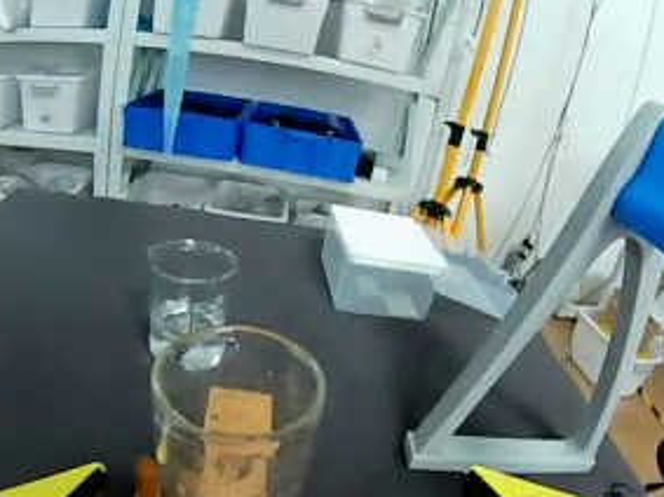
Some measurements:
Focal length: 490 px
Relative to the spot at pixel [461, 259], the spot at pixel [393, 158] is further back by 1.653 meters.
The camera is separated from the spot at pixel [71, 209] by 0.571 meters.
How much farther the spot at pixel [97, 181] is than the spot at pixel [367, 233] from the camera: 1.219 meters.
Looking at the spot at pixel [280, 470] and the spot at pixel [442, 474], what sits nearer the lens is the spot at pixel [280, 470].
distance from the spot at pixel [71, 209] to the spot at pixel [367, 233] is roughly 0.374 meters
